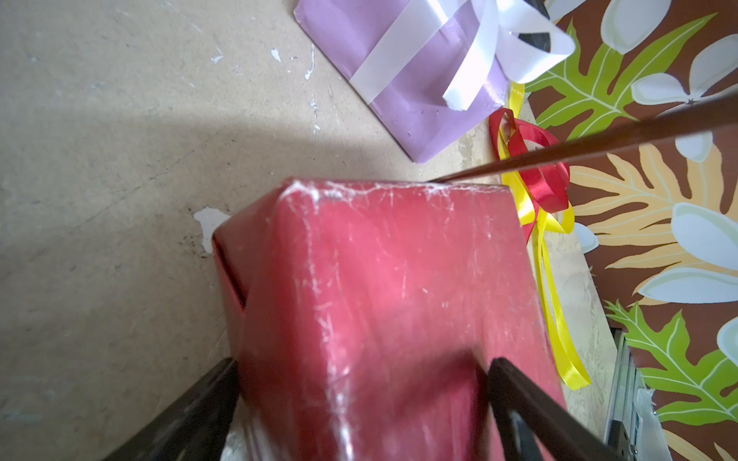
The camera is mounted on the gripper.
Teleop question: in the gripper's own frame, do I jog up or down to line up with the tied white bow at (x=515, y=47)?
Move the gripper up.
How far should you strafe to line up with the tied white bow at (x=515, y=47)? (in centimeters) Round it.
About 9 cm to the right.
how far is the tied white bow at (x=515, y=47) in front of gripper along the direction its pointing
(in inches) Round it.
Roughly 5 in.
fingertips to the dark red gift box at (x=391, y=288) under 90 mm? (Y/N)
Y
